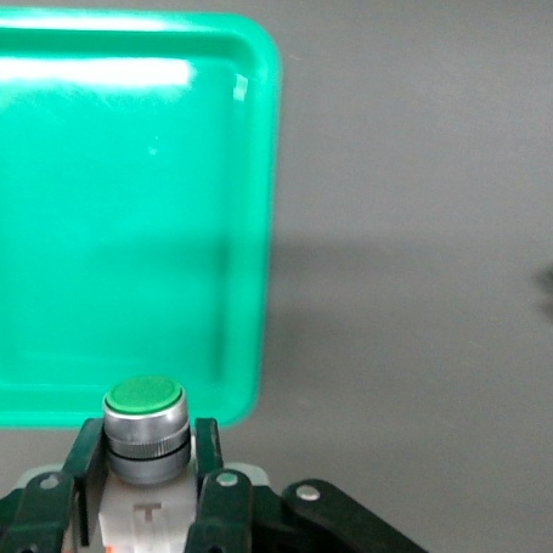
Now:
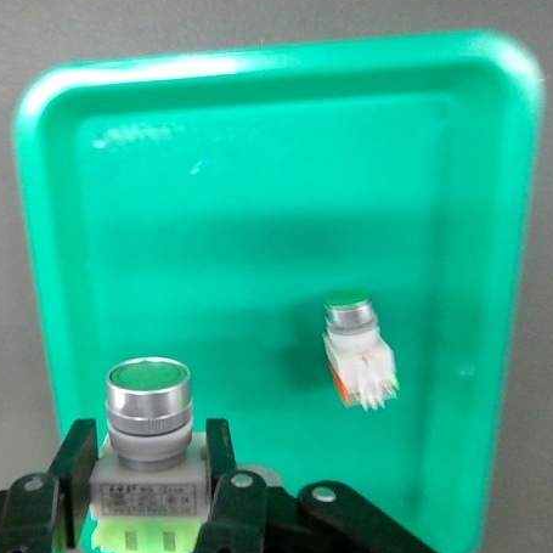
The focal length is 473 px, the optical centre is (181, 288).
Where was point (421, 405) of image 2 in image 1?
[221, 299]
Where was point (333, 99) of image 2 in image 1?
[150, 59]
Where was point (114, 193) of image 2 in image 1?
out of view
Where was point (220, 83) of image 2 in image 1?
[63, 38]
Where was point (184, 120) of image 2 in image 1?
[42, 66]
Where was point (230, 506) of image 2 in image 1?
on the gripper
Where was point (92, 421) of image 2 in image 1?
on the gripper
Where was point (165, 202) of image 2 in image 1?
[28, 128]
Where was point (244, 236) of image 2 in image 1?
[87, 159]
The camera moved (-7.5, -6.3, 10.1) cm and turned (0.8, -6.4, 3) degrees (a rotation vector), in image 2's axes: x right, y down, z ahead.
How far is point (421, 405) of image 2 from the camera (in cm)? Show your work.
Same point in image 1: (221, 299)
Lens distortion: small
Without the rotation = (221, 299) rotated by (-0.8, 6.4, -3) degrees = (276, 302)
Parallax in x = 276 − 421 = -145 px
Pixels from centre = 276 − 181 = 95 px
Depth = (focal length × move right − pixels from centre × move ahead) / parallax = (473 × (-7.5) − 95 × 10.1) / (-145) = (-3547.5 − 959.5) / (-145) = -4507 / (-145) = 31.1 cm
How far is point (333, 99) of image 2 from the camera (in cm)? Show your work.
Same point in image 1: (150, 59)
Lens distortion: small
Without the rotation = (150, 59) rotated by (-0.8, 6.4, -3) degrees = (191, 68)
Parallax in x = 191 − 333 = -142 px
Pixels from centre = 191 − 181 = 10 px
Depth = (focal length × move right − pixels from centre × move ahead) / parallax = (473 × (-7.5) − 10 × 10.1) / (-142) = (-3547.5 − 101) / (-142) = -3648.5 / (-142) = 25.7 cm
